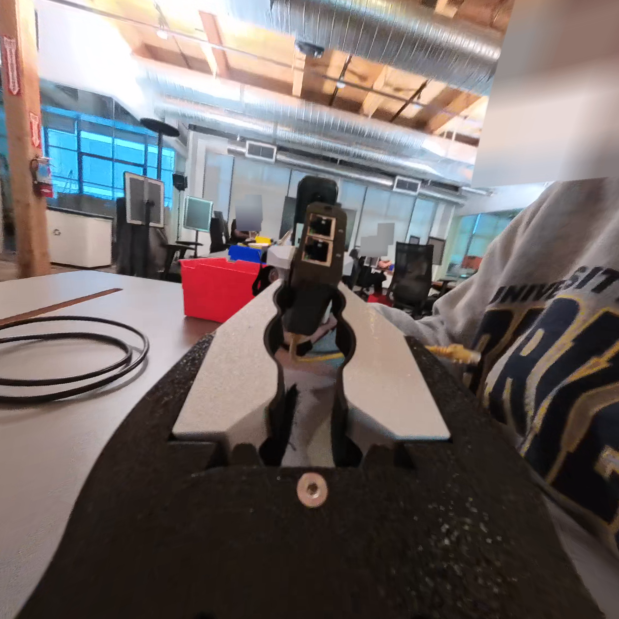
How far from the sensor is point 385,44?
227.3 cm

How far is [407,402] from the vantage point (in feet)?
0.229

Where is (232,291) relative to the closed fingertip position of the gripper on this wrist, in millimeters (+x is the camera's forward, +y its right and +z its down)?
(309, -136, -15)

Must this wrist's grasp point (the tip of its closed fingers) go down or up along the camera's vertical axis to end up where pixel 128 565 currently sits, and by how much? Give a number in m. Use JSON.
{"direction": "down", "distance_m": 0.057}

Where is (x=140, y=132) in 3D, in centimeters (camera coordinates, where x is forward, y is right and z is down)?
(488.8, -318.3, -332.8)

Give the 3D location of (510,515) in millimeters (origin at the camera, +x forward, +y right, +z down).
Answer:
(49, 38, 39)

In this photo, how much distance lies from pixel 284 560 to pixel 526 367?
286 mm

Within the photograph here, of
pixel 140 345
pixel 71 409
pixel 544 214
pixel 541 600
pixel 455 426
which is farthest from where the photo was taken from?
pixel 140 345

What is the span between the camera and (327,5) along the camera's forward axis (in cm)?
200.3

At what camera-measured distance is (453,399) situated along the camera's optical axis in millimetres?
71

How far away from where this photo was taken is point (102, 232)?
383.0cm

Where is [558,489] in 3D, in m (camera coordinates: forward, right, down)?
(0.205, 0.197, 0.142)

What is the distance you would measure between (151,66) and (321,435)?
18.316ft

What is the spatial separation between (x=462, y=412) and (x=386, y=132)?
5364 millimetres

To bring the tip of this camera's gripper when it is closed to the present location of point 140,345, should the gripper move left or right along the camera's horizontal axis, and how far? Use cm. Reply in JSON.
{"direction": "left", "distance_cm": 22.6}

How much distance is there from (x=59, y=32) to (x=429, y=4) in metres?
4.467

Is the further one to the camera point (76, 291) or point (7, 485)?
point (76, 291)

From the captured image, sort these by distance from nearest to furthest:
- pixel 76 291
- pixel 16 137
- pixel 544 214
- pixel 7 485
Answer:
pixel 7 485, pixel 544 214, pixel 76 291, pixel 16 137

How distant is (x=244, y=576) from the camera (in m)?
0.040

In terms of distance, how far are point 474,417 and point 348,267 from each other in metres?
0.150

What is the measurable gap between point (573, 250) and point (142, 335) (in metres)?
0.490

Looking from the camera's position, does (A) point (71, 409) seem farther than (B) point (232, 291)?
No

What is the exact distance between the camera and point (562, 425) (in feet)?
0.664

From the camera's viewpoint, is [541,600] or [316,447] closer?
[541,600]

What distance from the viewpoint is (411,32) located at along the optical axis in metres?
2.173

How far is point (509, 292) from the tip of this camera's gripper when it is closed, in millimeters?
268

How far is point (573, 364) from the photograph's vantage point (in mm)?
206
